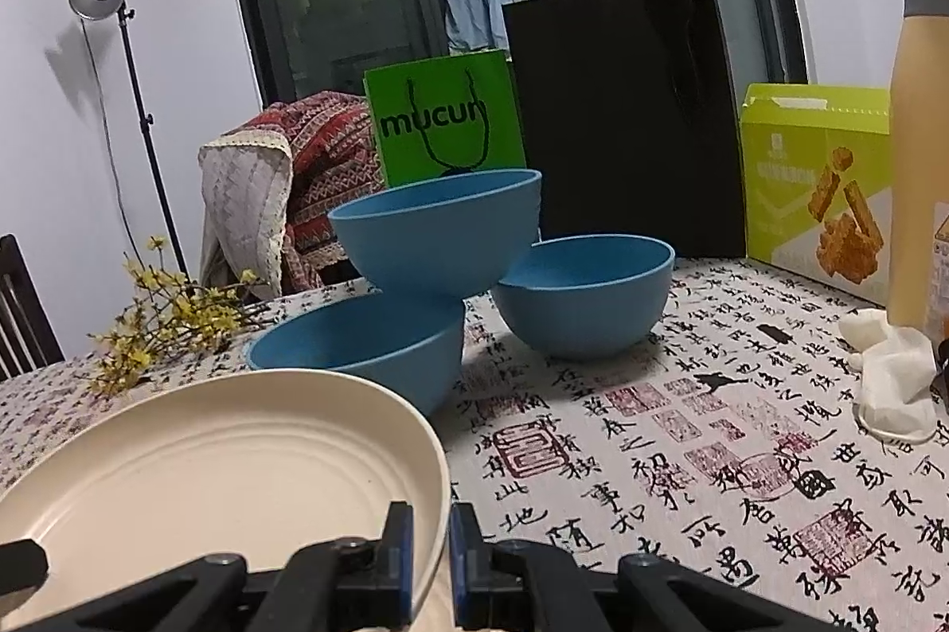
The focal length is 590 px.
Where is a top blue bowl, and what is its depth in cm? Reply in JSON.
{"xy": [447, 234], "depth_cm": 35.1}
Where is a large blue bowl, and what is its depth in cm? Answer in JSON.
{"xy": [592, 295], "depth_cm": 38.9}
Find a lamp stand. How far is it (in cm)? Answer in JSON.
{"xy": [123, 15], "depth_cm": 148.5}
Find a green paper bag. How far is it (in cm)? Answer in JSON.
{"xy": [447, 115], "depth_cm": 66.7}
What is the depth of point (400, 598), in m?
0.094
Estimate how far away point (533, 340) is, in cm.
44.6
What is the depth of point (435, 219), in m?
0.344
